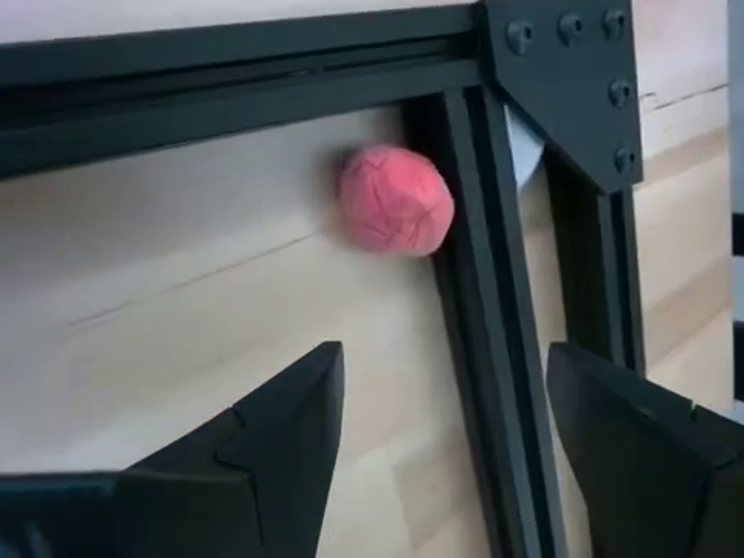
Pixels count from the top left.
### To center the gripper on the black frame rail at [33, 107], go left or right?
left

